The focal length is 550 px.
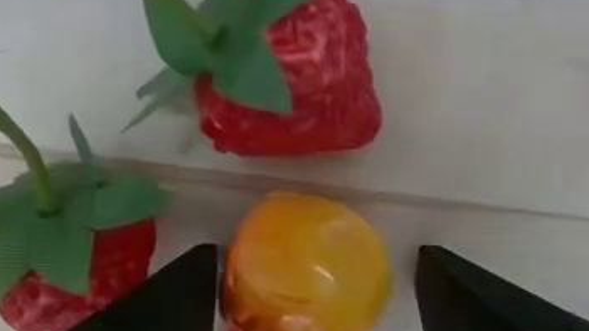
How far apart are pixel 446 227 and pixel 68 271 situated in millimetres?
71

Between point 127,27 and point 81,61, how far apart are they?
0.012m

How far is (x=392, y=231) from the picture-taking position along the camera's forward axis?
0.111 metres

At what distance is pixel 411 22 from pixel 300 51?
36 mm

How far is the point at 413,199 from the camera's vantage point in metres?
0.110

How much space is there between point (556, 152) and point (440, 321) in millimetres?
41

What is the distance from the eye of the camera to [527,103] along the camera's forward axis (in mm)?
106

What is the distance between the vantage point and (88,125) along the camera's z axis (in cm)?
11.0

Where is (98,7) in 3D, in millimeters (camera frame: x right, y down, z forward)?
(-39, -31, 106)

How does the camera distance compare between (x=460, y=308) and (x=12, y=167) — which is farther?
(x=12, y=167)

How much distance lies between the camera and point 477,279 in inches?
3.49

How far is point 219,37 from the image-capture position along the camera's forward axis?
0.080 meters

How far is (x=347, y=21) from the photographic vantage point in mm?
82

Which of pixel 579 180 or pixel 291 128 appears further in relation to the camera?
pixel 579 180

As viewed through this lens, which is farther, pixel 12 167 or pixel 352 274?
pixel 12 167

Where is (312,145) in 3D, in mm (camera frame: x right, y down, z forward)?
(3, -3, 91)

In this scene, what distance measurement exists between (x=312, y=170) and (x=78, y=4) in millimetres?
57

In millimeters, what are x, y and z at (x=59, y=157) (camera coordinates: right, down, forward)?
(-49, -2, 111)

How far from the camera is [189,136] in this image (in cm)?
11.0

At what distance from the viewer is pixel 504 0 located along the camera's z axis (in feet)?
0.339

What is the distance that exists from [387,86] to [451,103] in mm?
13
